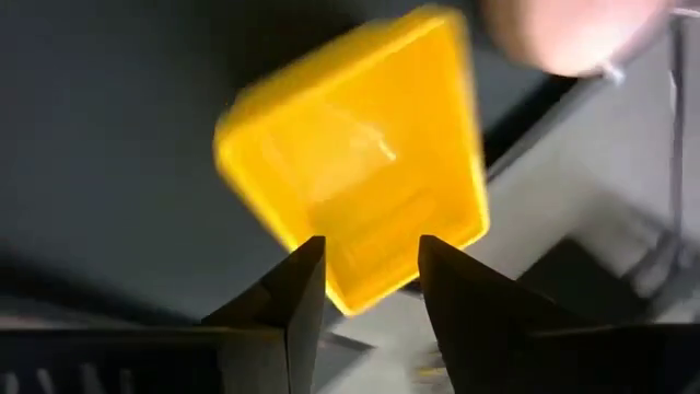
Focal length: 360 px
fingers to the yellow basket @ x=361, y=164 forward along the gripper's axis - 4.4 inches
